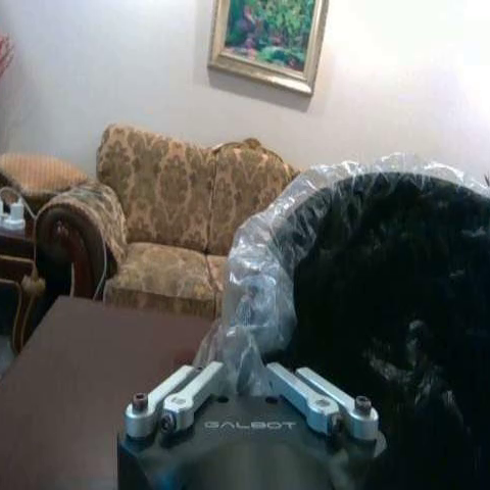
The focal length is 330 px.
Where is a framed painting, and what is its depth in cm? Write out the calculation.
Position in the image: (266, 41)
Opposite edges: (212, 36), (320, 48)
Apparent span = √((320 − 212)² + (48 − 36)²) = 109 px
Real span ≈ 79.0 cm
Distance from the camera = focal length × real span / apparent span = 330 × 79.0 / 109 = 239.2 cm
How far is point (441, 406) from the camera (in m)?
0.246
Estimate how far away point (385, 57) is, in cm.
252.3
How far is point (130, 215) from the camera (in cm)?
209.3
